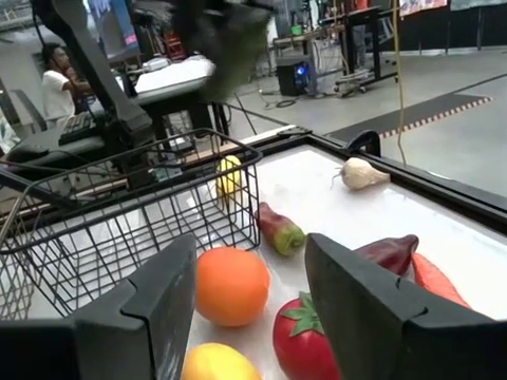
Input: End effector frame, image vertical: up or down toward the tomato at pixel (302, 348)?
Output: down
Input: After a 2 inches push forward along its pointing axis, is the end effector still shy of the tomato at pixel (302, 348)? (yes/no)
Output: yes
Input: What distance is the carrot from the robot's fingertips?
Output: 10.2 inches
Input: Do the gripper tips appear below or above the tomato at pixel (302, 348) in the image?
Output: above
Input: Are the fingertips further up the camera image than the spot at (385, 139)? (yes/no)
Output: no
